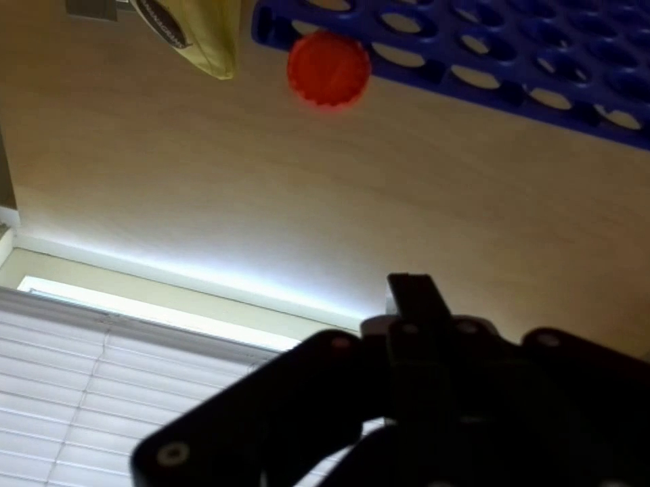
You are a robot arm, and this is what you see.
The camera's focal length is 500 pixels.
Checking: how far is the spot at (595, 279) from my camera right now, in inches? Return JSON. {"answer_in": 25.0}
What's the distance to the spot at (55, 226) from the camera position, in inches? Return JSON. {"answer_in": 25.8}
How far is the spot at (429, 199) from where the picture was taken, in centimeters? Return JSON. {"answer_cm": 56.5}
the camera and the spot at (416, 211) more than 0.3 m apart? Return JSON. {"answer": true}
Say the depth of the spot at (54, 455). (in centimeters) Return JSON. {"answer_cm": 54.9}
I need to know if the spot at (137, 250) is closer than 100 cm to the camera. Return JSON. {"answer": true}
